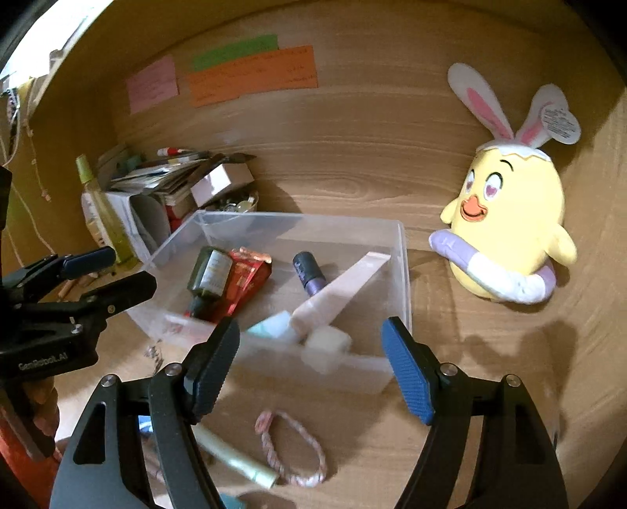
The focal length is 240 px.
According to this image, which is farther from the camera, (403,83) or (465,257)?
(403,83)

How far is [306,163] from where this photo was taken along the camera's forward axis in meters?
0.339

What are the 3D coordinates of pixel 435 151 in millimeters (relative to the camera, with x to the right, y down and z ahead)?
(170, -146, 271)

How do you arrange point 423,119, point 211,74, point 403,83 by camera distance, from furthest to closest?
point 211,74, point 423,119, point 403,83

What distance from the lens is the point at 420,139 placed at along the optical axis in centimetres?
26.9

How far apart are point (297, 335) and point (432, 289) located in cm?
16.8

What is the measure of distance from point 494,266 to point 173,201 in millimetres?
405

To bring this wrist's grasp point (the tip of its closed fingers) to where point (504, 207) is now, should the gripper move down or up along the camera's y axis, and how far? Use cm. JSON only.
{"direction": "up", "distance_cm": 8.5}

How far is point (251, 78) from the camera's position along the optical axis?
268 mm

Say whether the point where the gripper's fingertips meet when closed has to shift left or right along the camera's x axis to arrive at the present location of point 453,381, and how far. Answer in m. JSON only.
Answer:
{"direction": "right", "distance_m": 0.048}

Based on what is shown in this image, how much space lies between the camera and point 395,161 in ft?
0.980

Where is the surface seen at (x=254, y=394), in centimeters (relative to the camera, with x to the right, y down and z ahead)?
(-4.9, 12.0, 18.9)

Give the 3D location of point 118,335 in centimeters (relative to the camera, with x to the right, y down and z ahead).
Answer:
(-25.5, 10.1, 23.8)

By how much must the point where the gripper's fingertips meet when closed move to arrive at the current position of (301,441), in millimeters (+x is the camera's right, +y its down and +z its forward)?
(-7, 108, 25)

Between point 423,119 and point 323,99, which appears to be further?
point 323,99

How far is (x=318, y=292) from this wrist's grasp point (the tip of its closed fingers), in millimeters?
110

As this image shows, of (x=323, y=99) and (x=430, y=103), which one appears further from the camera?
(x=323, y=99)

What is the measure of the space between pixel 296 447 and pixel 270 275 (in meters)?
0.204

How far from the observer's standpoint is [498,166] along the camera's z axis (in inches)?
6.62

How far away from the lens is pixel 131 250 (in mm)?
348

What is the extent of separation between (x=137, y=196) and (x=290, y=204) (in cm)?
24.1

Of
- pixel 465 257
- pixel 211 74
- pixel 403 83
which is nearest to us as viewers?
pixel 465 257

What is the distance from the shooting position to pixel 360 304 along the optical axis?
10.18 inches

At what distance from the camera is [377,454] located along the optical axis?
0.451 feet

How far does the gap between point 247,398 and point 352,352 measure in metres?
0.106

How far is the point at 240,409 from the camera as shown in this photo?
0.580ft

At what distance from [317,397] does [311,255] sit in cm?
15.8
